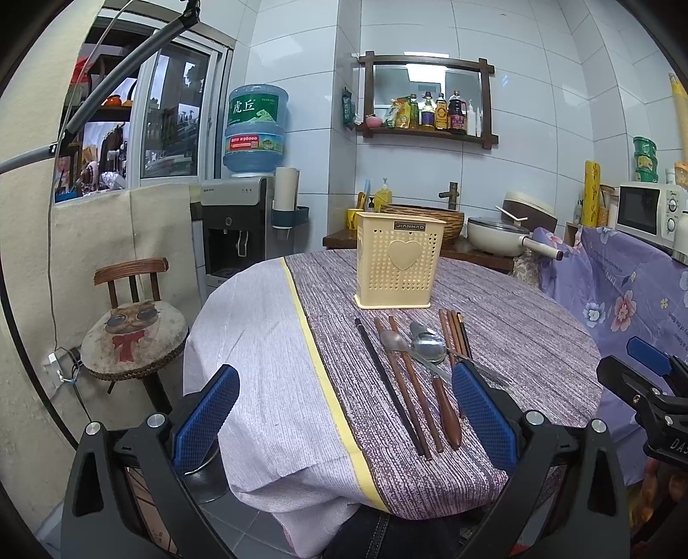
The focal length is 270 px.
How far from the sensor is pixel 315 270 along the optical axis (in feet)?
2.034

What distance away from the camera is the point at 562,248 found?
77.5cm

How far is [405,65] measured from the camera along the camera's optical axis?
1.075m

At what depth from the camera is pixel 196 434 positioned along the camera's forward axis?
6.6 centimetres

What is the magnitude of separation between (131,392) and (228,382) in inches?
33.79

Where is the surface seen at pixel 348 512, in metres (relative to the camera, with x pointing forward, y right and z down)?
(0.178, 0.003, 0.207)

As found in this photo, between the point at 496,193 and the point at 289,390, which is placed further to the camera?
the point at 496,193

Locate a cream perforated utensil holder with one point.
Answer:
(398,267)

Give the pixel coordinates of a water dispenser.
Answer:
(241, 224)

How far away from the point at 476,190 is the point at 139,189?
1.542m

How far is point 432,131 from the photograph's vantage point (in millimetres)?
1112

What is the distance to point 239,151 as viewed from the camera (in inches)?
34.09

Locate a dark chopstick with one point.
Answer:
(391,389)

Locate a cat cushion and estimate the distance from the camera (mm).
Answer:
(133, 340), 447 mm

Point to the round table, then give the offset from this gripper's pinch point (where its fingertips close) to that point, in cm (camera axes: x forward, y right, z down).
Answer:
(516, 327), offset (25.6, 29.9, 3.3)

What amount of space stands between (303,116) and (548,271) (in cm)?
120.3

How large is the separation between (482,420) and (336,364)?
23.1 cm

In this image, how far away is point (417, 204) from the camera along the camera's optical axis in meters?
1.349

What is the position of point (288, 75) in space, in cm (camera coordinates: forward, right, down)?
(92.3, -26.8, -101.0)

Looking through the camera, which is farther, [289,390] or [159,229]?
[159,229]

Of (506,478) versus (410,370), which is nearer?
(506,478)

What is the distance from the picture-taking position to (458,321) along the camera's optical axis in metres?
0.401
